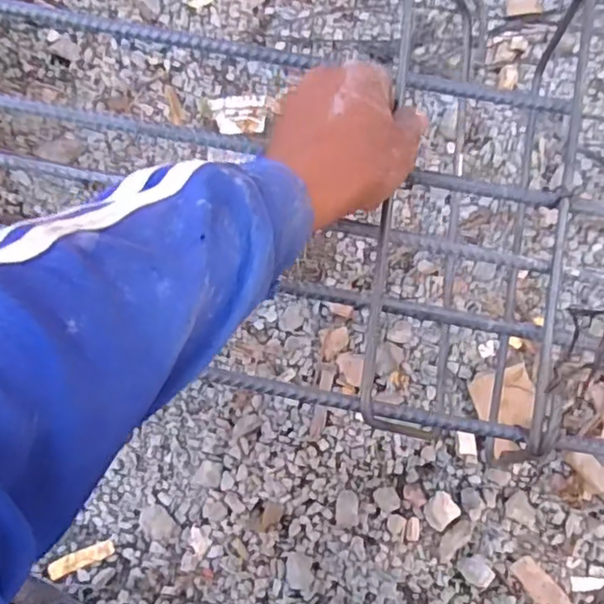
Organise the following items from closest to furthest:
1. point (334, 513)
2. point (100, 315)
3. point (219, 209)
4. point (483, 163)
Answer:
point (100, 315) → point (219, 209) → point (334, 513) → point (483, 163)

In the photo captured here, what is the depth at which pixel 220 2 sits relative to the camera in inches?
28.52

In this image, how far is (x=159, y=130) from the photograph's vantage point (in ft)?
2.26

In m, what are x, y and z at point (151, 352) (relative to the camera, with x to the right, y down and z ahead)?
(-0.057, 0.021, 0.256)

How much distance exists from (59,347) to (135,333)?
0.109 feet

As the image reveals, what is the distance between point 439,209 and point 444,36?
0.19 m

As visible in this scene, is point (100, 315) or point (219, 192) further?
point (219, 192)

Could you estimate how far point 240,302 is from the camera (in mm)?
299

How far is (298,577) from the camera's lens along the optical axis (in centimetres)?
54.9

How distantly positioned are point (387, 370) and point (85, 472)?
1.290 ft

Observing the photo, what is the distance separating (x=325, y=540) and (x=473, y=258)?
300 mm

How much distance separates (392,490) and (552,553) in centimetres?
15.2

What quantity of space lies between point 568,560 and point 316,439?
0.25 m

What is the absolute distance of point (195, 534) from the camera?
1.877 feet

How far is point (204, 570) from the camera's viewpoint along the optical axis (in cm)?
56.1

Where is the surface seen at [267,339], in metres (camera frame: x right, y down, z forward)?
(-0.031, 0.038, 0.619)

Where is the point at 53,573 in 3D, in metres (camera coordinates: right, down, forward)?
(-0.214, 0.237, 0.566)

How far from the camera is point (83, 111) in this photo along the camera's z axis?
70.1 cm

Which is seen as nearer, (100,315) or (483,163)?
(100,315)

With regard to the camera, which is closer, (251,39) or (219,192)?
(219,192)

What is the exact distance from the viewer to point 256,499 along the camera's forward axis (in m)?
0.58

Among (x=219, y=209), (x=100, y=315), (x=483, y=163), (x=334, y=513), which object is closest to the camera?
(x=100, y=315)

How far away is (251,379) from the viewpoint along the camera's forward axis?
60.9 centimetres
